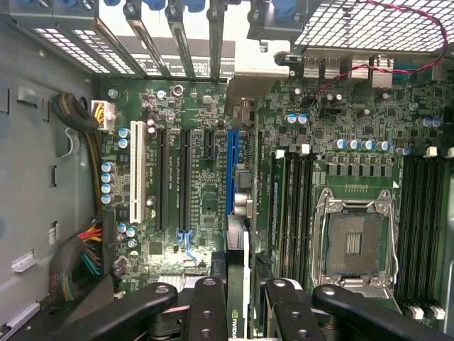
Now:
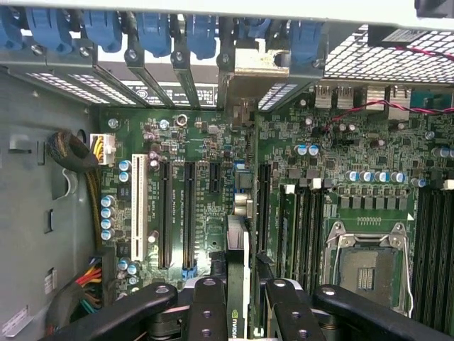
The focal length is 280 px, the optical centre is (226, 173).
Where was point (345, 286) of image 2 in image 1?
[334, 250]
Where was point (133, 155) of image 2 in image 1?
[132, 122]
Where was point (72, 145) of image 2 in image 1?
[74, 106]
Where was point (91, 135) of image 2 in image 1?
[93, 101]
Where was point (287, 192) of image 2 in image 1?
[277, 157]
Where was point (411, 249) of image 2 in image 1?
[397, 216]
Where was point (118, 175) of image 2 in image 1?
[117, 142]
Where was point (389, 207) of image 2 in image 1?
[375, 174]
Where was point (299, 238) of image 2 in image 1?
[289, 204]
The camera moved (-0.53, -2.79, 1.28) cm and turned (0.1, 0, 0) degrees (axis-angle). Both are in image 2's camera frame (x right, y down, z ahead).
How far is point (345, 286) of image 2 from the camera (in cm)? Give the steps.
Match in image 1: (334, 250)
Lens distortion: small
With the camera's turn undone = (334, 250) rotated by (-0.1, 0, 0) degrees = (334, 251)
Shift in y = 251 − 286 = -35 px
Pixels from centre = 251 − 173 = 78 px
Depth = (focal length × move down − pixels from centre × move ahead) ÷ shift = (280 × (-2.79) − 78 × 1.28) ÷ (-35) = (-781.2 − 99.84) ÷ (-35) = -881.04 ÷ (-35) = 25.2 cm
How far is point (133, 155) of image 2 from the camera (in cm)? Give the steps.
Match in image 1: (132, 122)
Lens distortion: small
With the camera's turn undone = (132, 122) rotated by (-0.1, 0, 0) degrees = (132, 123)
Shift in y = 123 − 155 = -32 px
Pixels from centre = 123 − 173 = -50 px
Depth = (focal length × move down − pixels from centre × move ahead) ÷ shift = (280 × (-2.79) − (-50) × 1.28) ÷ (-32) = (-781.2 − (-64)) ÷ (-32) = -717.2 ÷ (-32) = 22.4 cm
